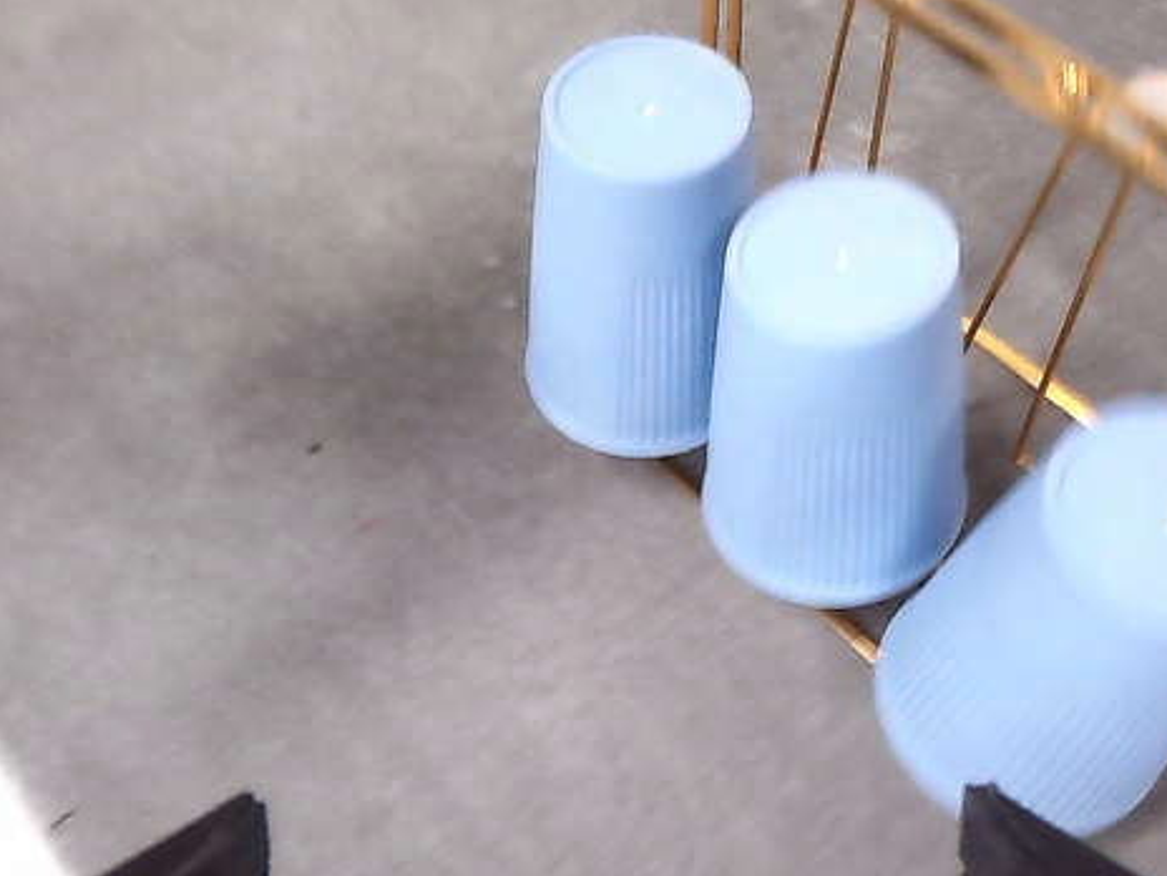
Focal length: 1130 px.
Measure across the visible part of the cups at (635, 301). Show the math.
Real span ≈ 12.7 cm
Edges: (625, 457), (654, 33)
Span in pixels = √((654 − 625)² + (457 − 33)²) = 425 px
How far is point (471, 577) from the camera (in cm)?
40.8
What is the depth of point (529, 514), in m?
0.418
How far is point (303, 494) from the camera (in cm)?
42.9
